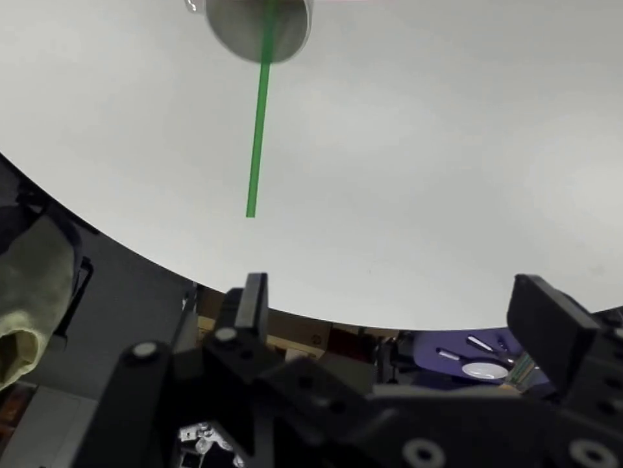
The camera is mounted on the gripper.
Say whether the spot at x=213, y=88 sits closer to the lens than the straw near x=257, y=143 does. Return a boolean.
false
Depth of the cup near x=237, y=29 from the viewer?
14.8 inches
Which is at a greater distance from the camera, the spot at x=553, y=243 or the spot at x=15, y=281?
the spot at x=15, y=281
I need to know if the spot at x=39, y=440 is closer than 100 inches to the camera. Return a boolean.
false
